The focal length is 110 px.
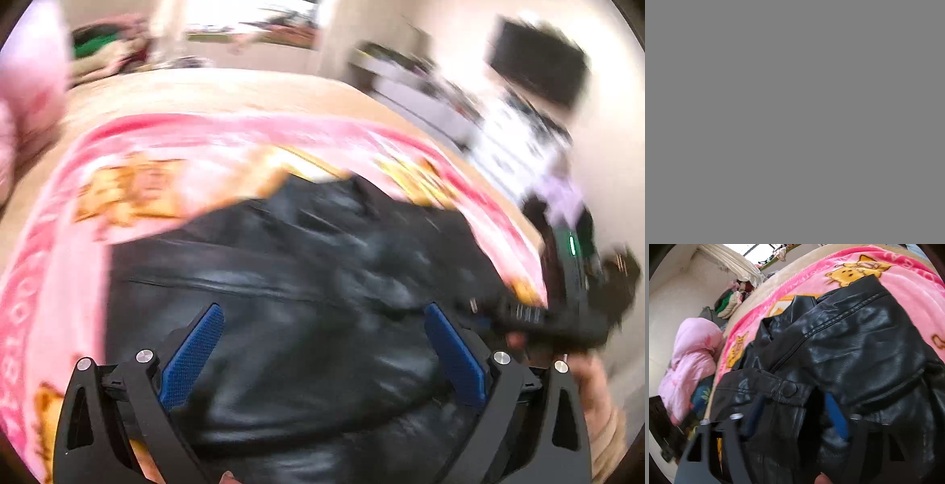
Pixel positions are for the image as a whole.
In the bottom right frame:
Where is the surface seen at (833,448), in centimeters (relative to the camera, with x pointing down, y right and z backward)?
(9.3, 4.0, -9.5)

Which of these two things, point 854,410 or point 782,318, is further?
point 782,318

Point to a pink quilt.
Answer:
[693,358]

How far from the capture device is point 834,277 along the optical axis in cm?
24.7

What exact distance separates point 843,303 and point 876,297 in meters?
0.053

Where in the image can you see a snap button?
(788, 390)

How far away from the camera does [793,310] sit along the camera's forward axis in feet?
0.728

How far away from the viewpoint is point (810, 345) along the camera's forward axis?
15.1 cm

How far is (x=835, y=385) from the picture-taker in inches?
4.87

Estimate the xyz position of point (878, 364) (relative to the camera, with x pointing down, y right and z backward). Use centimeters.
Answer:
(0.0, 8.5, -9.7)

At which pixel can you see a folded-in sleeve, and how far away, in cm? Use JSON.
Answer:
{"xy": [853, 339], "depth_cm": 12.2}

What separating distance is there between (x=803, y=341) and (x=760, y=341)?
14.9 cm

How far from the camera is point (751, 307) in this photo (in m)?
0.755

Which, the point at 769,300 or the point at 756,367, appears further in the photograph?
the point at 769,300

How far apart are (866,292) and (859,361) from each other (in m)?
0.105

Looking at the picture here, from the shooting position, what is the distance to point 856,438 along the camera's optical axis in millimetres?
51

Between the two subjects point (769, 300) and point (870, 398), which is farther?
point (769, 300)

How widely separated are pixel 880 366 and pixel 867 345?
0.096ft

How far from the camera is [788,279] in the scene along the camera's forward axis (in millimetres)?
482

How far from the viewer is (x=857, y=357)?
115mm
